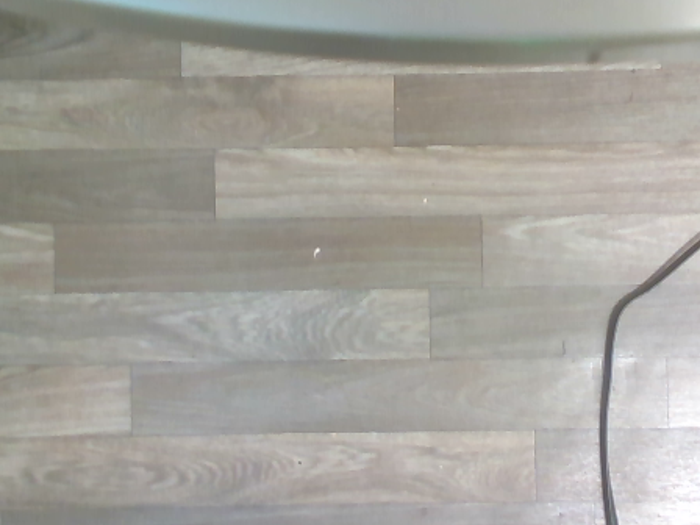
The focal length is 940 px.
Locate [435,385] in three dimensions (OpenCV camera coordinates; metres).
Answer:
(0.079, 0.114, 0.874)

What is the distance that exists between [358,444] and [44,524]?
30.0 centimetres

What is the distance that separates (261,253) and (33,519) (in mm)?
325

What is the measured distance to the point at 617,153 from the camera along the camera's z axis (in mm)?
875

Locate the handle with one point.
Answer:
(397, 0)

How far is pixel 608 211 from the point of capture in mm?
872

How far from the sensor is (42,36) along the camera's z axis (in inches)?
35.83

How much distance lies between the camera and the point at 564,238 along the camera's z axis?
34.38 inches

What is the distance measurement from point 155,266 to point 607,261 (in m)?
0.42

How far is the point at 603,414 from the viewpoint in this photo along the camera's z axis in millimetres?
863

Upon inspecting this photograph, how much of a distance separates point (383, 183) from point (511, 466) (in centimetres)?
29.0

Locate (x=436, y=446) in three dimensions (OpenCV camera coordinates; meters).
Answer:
(0.081, 0.171, 0.872)

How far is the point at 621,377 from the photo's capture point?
2.835 feet

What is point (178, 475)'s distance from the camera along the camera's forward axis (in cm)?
88.5

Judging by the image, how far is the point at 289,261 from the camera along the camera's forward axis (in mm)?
888
